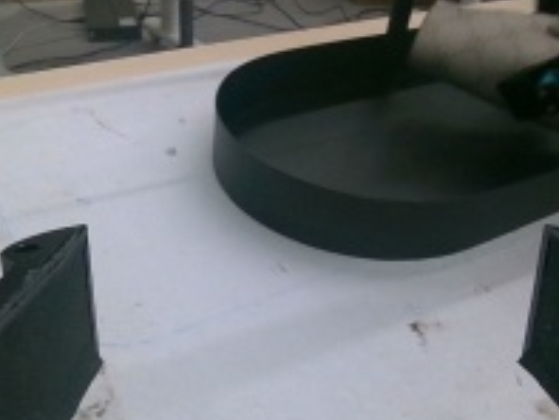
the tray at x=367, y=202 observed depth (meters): 0.25
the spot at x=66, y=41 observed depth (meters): 2.07
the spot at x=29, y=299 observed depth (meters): 0.08
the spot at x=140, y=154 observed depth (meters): 0.32
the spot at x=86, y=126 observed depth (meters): 0.34
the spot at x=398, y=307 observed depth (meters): 0.24
